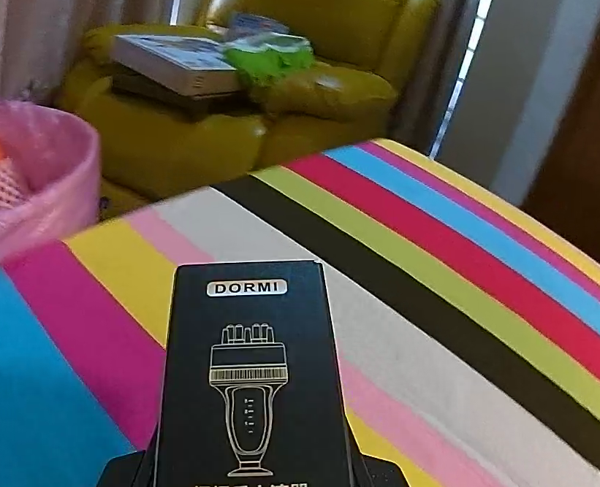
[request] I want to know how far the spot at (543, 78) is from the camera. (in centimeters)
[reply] 130.0 cm
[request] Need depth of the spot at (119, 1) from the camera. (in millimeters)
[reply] 1378 mm
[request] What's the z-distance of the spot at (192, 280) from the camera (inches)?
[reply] 4.2 in
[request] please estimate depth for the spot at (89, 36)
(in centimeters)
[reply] 121.3 cm
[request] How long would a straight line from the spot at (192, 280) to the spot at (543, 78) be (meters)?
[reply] 1.581 m
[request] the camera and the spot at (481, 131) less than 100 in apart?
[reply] yes
